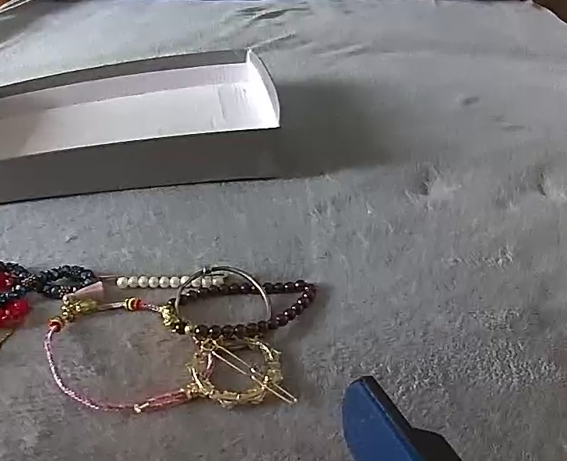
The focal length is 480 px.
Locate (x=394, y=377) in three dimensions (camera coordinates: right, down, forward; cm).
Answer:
(5.1, 6.1, 19.8)

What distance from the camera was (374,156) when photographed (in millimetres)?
357

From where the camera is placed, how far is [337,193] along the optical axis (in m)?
0.32

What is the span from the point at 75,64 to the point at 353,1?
552 millimetres

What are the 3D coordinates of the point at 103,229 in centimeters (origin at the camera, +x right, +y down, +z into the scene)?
(-11.2, -0.1, 28.5)

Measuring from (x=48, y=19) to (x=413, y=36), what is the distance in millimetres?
722

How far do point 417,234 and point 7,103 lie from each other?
1.389 feet

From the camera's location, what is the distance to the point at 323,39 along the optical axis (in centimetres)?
62.4

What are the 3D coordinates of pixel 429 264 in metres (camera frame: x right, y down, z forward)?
(0.083, 0.018, 0.260)

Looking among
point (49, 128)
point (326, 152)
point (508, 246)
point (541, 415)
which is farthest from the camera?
point (49, 128)

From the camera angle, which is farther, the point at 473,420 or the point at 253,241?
the point at 253,241

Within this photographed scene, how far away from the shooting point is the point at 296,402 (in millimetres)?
188

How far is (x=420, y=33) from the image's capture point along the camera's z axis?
665 millimetres

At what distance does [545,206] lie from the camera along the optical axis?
1.015 ft

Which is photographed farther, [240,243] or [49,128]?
[49,128]

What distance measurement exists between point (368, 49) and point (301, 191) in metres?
0.36

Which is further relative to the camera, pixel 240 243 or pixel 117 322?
pixel 240 243

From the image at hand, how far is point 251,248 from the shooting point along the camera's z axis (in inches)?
10.69

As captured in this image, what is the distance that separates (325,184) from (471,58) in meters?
0.40

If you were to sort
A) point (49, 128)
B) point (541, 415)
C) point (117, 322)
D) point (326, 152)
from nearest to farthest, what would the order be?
1. point (541, 415)
2. point (117, 322)
3. point (326, 152)
4. point (49, 128)

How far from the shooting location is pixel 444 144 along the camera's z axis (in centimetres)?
37.7

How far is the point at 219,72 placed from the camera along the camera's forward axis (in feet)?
1.52

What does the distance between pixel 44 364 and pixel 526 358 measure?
0.749 feet
